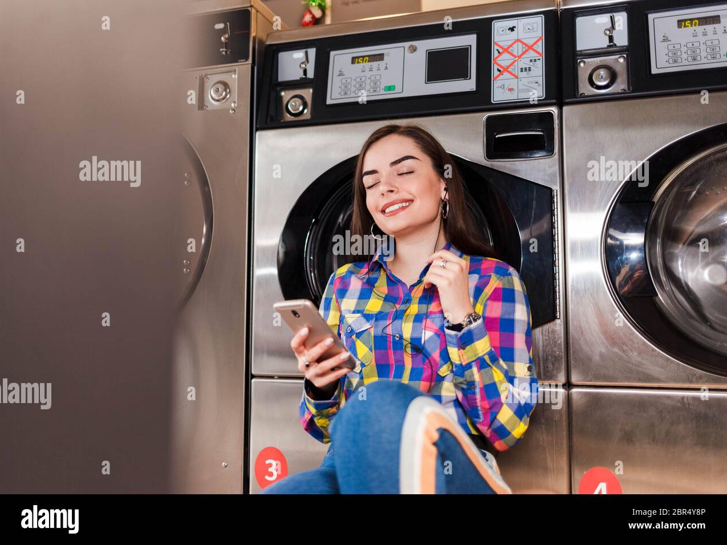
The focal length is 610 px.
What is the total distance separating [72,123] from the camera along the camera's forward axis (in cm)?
73

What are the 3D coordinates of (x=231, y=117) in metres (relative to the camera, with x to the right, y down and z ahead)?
(-0.31, -0.37, 1.45)

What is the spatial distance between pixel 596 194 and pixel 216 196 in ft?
2.75

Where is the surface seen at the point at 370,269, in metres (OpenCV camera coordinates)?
(0.01, -0.01, 1.20)

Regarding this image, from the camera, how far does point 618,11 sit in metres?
1.24

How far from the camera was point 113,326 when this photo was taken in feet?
2.52

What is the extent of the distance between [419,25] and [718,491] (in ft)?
3.65

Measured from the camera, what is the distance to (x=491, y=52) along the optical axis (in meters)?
1.30

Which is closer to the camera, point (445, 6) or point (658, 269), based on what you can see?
point (658, 269)

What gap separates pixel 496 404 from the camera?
1001 mm

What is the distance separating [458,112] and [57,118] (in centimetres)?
82

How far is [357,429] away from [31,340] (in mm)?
462

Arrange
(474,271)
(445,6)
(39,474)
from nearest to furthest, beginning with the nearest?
(39,474) < (474,271) < (445,6)

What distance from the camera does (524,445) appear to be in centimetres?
120

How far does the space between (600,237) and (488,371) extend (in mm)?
399

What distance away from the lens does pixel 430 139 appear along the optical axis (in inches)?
47.4

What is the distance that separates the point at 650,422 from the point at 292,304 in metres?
0.73

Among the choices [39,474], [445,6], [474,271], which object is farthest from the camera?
[445,6]

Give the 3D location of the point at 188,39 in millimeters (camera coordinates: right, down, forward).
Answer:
(-422, -563, 1471)

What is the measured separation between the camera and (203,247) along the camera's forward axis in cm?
143

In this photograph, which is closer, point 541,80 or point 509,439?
point 509,439

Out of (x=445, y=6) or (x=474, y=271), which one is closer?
(x=474, y=271)

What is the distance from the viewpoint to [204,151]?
146 cm
